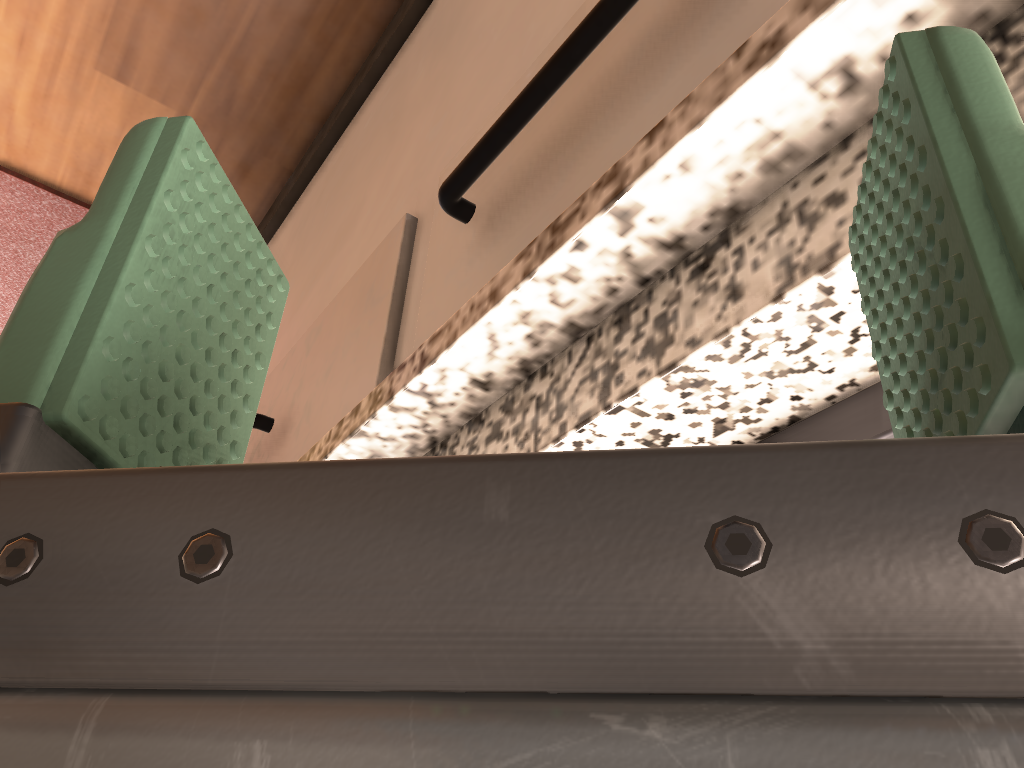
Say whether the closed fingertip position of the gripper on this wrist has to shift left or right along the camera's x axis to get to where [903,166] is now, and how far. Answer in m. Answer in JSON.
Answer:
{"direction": "right", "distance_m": 0.044}

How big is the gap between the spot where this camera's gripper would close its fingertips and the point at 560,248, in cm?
18.9

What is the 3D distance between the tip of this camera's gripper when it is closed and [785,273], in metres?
0.161

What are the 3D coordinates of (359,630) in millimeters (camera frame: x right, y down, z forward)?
(-12, 19, 64)

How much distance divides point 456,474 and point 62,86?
59.55 inches

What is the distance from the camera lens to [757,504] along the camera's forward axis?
0.210 ft

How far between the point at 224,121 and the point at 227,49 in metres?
0.139

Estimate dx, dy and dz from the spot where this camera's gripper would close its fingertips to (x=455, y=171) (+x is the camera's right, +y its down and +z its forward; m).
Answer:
(-0.042, -0.112, 0.434)

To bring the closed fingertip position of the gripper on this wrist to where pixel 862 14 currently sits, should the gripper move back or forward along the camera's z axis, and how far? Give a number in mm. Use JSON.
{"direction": "forward", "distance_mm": 104}

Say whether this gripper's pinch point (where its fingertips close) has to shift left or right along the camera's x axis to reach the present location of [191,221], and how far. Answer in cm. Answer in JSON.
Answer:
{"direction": "left", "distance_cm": 4.9}

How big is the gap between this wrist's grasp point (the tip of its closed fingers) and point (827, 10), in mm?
152

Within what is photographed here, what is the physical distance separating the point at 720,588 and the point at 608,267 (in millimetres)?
267

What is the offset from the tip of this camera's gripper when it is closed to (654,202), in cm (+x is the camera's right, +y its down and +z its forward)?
(4.6, -3.2, 16.5)

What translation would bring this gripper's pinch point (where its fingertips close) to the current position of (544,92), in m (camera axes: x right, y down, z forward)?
(0.016, -0.143, 0.372)

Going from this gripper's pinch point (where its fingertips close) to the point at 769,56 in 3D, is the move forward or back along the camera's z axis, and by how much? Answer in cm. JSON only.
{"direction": "forward", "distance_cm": 11.9}

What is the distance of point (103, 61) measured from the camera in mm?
1278

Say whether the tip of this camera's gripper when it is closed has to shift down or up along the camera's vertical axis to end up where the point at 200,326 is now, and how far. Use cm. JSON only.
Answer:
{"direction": "down", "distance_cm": 2.3}

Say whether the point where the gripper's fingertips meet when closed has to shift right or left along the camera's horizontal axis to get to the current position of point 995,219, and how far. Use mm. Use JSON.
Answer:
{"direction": "right", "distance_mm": 45}

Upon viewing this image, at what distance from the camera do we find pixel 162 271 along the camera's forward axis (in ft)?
0.365

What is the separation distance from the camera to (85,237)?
0.107m
